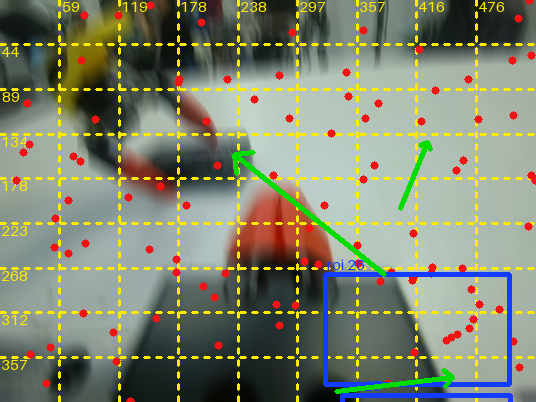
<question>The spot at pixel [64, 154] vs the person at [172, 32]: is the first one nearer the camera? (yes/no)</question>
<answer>Yes.</answer>
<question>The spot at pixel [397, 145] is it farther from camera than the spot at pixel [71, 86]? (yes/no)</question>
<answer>Yes.</answer>
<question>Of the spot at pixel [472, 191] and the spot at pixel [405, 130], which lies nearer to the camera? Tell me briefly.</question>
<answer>the spot at pixel [472, 191]</answer>
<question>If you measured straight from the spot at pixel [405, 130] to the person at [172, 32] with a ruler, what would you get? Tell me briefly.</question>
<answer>Straight line: 292.8 centimetres.</answer>
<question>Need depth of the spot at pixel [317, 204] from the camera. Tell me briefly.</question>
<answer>Close to 21.1 centimetres.</answer>
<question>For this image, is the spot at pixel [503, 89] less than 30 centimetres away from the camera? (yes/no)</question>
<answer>No.</answer>
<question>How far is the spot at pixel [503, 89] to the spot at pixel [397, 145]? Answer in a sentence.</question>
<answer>They're about 25.7 centimetres apart.</answer>
